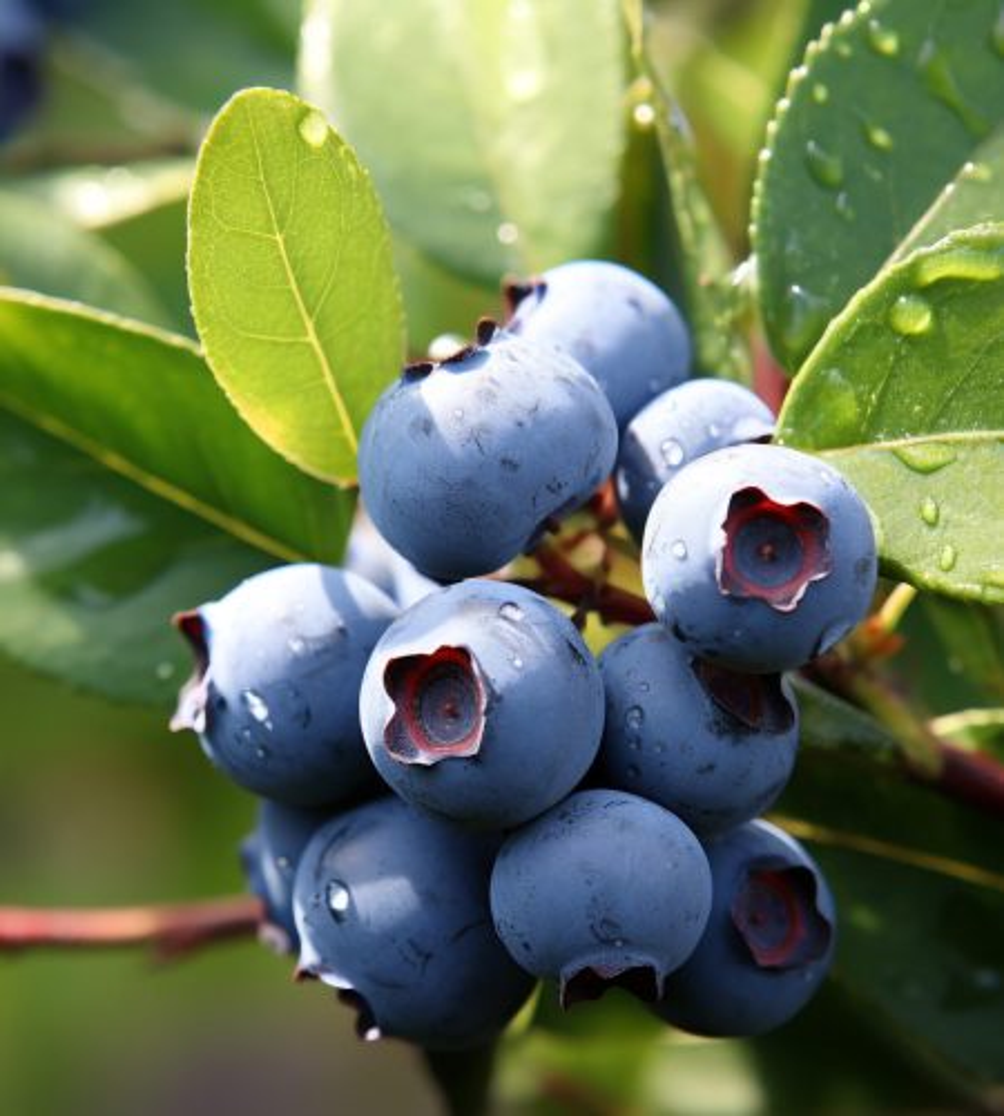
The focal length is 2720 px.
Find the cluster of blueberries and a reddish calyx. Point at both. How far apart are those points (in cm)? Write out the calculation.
Cluster of blueberries: at (509, 704), depth: about 15.9 cm
Reddish calyx: at (773, 550), depth: about 16.2 cm
Offset across the image: about 1.8 cm
Depth offset = 16.2 - 15.9 = 0.3 cm
Distance = sqrt(offset across the image^2 + depth offset^2) = sqrt(1.8^2 + 0.3^2) = 1.8 cm
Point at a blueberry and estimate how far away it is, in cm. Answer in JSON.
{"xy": [483, 454], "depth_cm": 16.4}
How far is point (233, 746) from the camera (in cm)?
17.4
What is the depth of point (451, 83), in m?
0.23
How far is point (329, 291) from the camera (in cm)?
17.9
